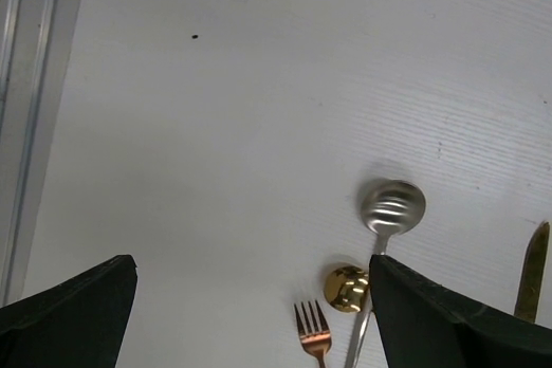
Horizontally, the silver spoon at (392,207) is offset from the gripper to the right.
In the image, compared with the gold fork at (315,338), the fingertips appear higher.
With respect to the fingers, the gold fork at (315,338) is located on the right.
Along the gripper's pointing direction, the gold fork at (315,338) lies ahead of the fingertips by 61 mm.
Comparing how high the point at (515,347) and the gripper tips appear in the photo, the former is lower.
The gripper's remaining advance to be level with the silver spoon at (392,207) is 123 mm.
